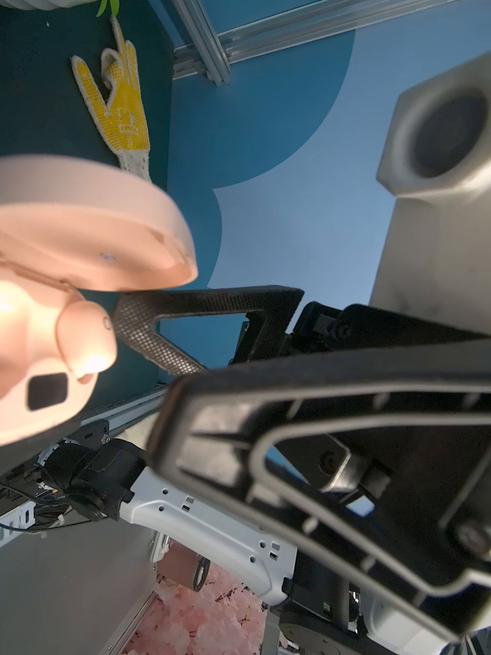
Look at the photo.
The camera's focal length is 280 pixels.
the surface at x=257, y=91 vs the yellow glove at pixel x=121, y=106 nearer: the yellow glove at pixel x=121, y=106
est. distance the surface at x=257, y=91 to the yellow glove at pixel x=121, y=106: 27 cm
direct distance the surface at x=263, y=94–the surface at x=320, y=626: 81 cm
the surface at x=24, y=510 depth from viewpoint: 34 cm
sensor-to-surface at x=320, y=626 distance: 26 cm
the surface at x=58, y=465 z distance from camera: 34 cm
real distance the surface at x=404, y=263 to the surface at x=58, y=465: 43 cm
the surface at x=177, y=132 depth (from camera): 63 cm
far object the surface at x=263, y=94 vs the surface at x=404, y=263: the surface at x=263, y=94
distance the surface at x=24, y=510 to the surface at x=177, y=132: 76 cm
